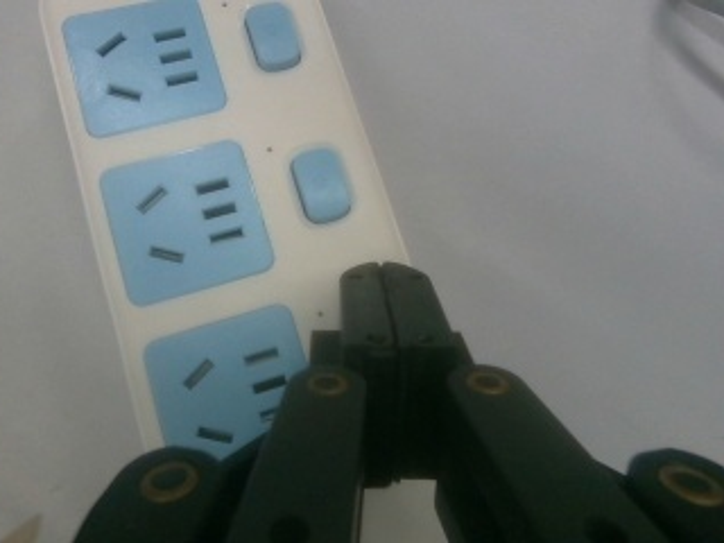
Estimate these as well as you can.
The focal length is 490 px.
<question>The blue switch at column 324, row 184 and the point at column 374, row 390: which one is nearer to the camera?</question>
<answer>The point at column 374, row 390</answer>
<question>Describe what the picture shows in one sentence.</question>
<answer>A black robot gripper with closed jaws is above a white power strip with blue outlets and blue switches, lying on a plain light grey surface.</answer>
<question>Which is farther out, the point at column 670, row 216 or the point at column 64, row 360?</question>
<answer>The point at column 670, row 216</answer>
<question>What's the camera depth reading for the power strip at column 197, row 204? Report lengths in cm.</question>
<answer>11.3 centimetres</answer>
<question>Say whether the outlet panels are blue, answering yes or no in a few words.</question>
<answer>Yes, they are light blue.</answer>
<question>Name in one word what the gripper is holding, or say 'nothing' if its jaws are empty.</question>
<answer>Nothing</answer>
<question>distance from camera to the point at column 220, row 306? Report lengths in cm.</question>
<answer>11.0 centimetres</answer>
